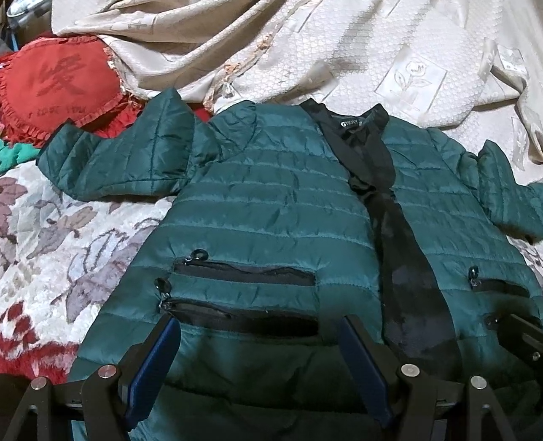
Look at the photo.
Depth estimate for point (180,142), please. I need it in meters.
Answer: 0.313
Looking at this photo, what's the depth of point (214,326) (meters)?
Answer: 0.154
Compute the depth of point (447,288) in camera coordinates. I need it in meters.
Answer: 0.177
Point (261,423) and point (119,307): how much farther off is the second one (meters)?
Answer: 0.050
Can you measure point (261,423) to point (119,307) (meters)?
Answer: 0.127
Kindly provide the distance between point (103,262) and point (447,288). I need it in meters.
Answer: 0.329
